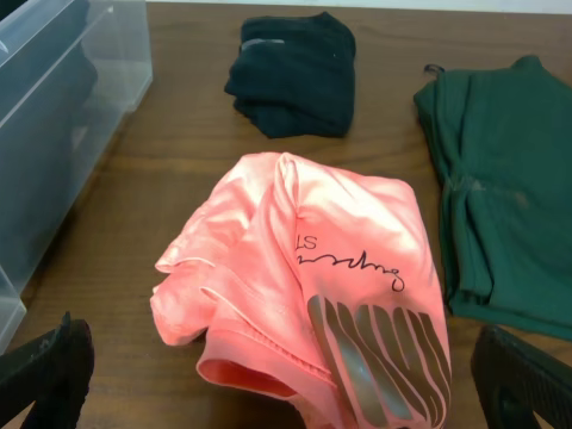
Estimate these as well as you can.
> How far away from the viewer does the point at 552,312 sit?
213 millimetres
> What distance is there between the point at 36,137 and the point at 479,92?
321 millimetres
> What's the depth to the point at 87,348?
92 millimetres
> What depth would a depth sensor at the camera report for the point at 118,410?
196 millimetres
